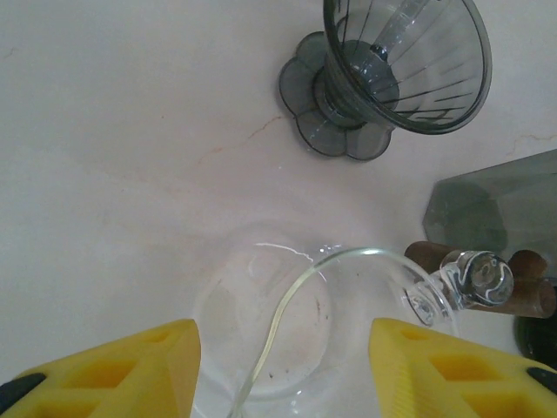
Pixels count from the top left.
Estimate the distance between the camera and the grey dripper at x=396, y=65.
22.5 cm

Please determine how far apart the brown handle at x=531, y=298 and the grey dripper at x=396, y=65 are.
15.7 cm

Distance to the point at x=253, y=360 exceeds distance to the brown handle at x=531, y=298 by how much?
4.0 cm

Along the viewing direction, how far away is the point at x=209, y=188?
20.7 cm

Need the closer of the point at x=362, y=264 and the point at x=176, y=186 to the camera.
The point at x=176, y=186

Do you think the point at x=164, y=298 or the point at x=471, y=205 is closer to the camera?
The point at x=164, y=298

